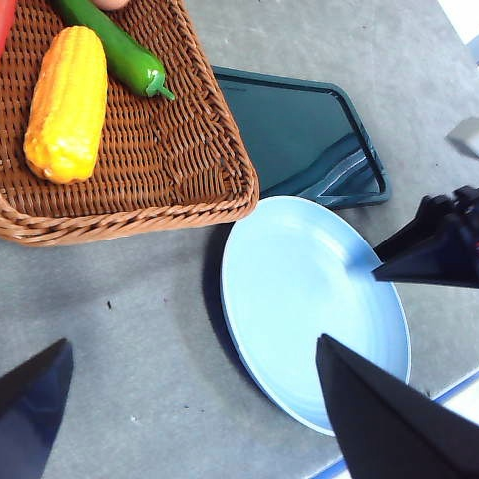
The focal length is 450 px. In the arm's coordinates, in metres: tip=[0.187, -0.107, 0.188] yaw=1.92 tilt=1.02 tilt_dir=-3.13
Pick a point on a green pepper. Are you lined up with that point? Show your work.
Green pepper: pixel (115, 45)
Going straight down, the gripper lands at: (51, 445)
Error right in the image ≈ -0.011 m (as if seen from straight overhead; perspective puts the point's pixel right of the landing spot)
Error up in the image ≈ 0.276 m
Image right, in the arm's axes = (cos(yaw), sin(yaw)) = (cos(1.92), sin(1.92)) = (-0.342, 0.940)
Image up, in the arm's axes = (-sin(yaw), cos(yaw)) = (-0.940, -0.342)
Move = error right × image right + error up × image up = -0.011 × (-0.342, 0.940) + 0.276 × (-0.940, -0.342) = (-0.256, -0.105) m
Target = tip + move = (0.187, -0.107) + (-0.256, -0.105) = (-0.069, -0.212) m
Distance to move = √((-0.256)² + (-0.105)²) = 0.277 m
Lined up (within 0.02 m)? 0.277 ≥ 0.02, so no
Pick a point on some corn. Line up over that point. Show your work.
Corn: pixel (68, 106)
Going straight down, the gripper lands at: (51, 445)
Error right in the image ≈ -0.037 m (as if seen from straight overhead; perspective puts the point's pixel right of the landing spot)
Error up in the image ≈ 0.177 m
Image right, in the arm's axes = (cos(yaw), sin(yaw)) = (cos(1.92), sin(1.92)) = (-0.342, 0.940)
Image up, in the arm's axes = (-sin(yaw), cos(yaw)) = (-0.940, -0.342)
Move = error right × image right + error up × image up = -0.037 × (-0.342, 0.940) + 0.177 × (-0.940, -0.342) = (-0.154, -0.095) m
Target = tip + move = (0.187, -0.107) + (-0.154, -0.095) = (0.033, -0.202) m
Distance to move = √((-0.154)² + (-0.095)²) = 0.181 m
Already lined up (within 0.02 m)? 0.181 ≥ 0.02, so no
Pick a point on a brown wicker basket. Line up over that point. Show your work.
Brown wicker basket: pixel (119, 215)
Going straight down, the gripper lands at: (51, 445)
Error right in the image ≈ 0.003 m
Error up in the image ≈ 0.111 m
Image right, in the arm's axes = (cos(yaw), sin(yaw)) = (cos(1.92), sin(1.92)) = (-0.342, 0.940)
Image up, in the arm's axes = (-sin(yaw), cos(yaw)) = (-0.940, -0.342)
Move = error right × image right + error up × image up = 0.003 × (-0.342, 0.940) + 0.111 × (-0.940, -0.342) = (-0.105, -0.035) m
Target = tip + move = (0.187, -0.107) + (-0.105, -0.035) = (0.082, -0.142) m
Distance to move = √((-0.105)² + (-0.035)²) = 0.111 m
Already lined up (within 0.02 m)? 0.111 ≥ 0.02, so no
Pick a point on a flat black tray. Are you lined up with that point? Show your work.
Flat black tray: pixel (298, 140)
Going straight down, the gripper lands at: (51, 445)
Error right in the image ≈ 0.208 m
Error up in the image ≈ 0.315 m
Image right, in the arm's axes = (cos(yaw), sin(yaw)) = (cos(1.92), sin(1.92)) = (-0.342, 0.940)
Image up, in the arm's axes = (-sin(yaw), cos(yaw)) = (-0.940, -0.342)
Move = error right × image right + error up × image up = 0.208 × (-0.342, 0.940) + 0.315 × (-0.940, -0.342) = (-0.367, 0.088) m
Target = tip + move = (0.187, -0.107) + (-0.367, 0.088) = (-0.180, -0.019) m
Distance to move = √((-0.367)² + 0.088²) = 0.377 m
Lined up (within 0.02 m)? 0.377 ≥ 0.02, so no
